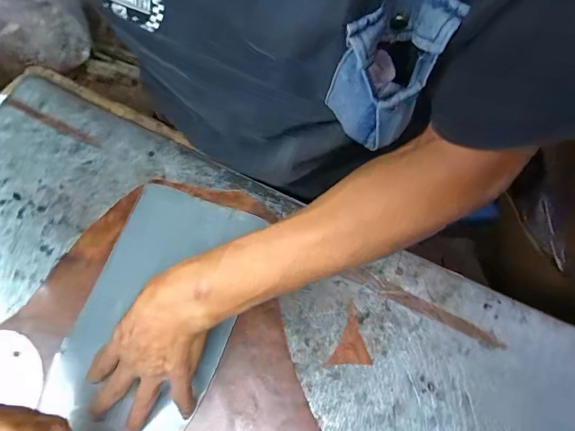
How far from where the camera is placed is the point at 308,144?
35.8cm

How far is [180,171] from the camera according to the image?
1.503 ft

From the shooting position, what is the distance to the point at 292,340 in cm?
39.1

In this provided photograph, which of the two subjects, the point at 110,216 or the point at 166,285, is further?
the point at 110,216

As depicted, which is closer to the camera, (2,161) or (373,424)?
(373,424)

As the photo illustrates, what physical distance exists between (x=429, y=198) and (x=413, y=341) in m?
0.214

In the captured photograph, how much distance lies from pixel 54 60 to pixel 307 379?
1573mm

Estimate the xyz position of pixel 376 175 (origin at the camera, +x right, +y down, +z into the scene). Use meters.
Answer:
(0.064, -0.029, 0.265)

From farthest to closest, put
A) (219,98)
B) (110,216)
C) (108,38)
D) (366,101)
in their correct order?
(108,38)
(110,216)
(219,98)
(366,101)

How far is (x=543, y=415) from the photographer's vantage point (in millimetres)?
369

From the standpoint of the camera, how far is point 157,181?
45.2cm

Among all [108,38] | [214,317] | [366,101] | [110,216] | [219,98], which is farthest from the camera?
[108,38]

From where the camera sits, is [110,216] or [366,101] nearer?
[366,101]

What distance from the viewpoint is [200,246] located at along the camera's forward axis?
0.428 metres

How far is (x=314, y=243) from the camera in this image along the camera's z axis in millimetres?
259

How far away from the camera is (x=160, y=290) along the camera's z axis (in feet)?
0.925

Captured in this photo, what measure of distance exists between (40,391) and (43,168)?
0.251 metres

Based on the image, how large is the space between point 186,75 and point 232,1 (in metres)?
0.130

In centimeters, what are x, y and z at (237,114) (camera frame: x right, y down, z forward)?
(-4.9, -9.8, 36.0)

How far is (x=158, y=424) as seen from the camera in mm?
349

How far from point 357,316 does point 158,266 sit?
0.227 metres

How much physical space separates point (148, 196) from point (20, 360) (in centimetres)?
20.8

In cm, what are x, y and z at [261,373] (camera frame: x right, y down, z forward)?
(-2.6, 15.9, 37.2)
